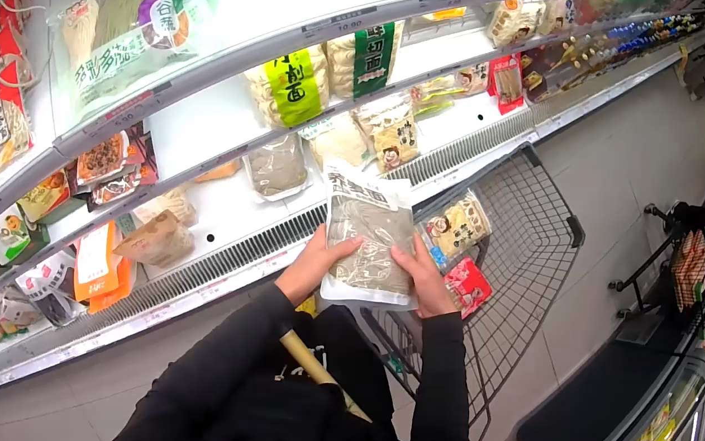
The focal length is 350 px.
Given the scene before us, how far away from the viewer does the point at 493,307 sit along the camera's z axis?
992mm

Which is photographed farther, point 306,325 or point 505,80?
point 505,80

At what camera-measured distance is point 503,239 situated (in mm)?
1095

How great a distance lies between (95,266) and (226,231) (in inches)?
15.83

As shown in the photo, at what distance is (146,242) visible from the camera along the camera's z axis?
76.3 centimetres

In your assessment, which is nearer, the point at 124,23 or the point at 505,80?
the point at 124,23

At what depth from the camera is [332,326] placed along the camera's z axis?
0.858m

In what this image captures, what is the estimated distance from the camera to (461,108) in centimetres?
110.9

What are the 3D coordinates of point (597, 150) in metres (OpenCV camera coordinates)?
(1.205, -0.323, 1.347)

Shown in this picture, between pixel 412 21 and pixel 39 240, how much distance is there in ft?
3.037

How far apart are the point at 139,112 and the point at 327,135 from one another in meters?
0.623

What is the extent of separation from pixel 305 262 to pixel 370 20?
32.0 cm

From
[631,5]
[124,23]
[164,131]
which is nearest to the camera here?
[124,23]

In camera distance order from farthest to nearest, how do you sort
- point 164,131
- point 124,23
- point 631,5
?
point 631,5 > point 164,131 > point 124,23

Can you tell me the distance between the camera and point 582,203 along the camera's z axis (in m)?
1.404

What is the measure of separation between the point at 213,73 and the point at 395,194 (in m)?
0.368

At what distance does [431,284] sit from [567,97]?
121.1 cm

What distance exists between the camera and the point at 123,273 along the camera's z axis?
745 millimetres

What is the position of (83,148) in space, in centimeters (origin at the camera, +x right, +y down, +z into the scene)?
(-32.6, -8.3, 31.5)

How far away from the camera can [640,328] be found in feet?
4.656

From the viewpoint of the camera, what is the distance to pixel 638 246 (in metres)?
1.714

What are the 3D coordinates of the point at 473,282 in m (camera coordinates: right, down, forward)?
(0.391, 0.204, 1.058)
